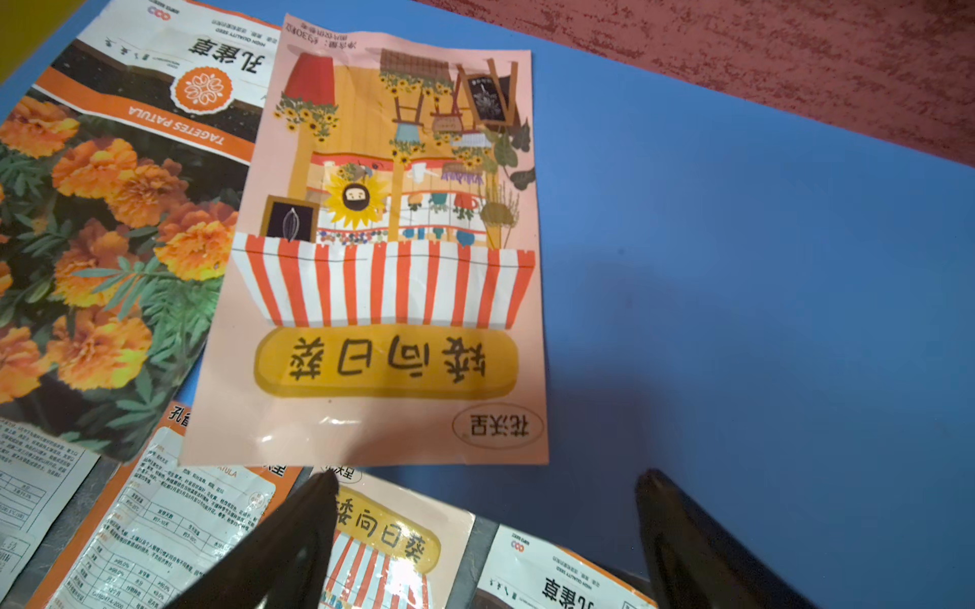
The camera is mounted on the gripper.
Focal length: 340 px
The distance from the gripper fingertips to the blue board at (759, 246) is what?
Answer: My estimate: 0.144 meters.
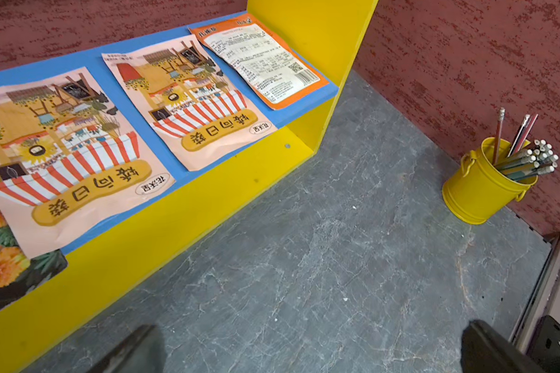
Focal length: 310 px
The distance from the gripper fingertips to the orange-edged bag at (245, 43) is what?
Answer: My estimate: 0.405 meters.
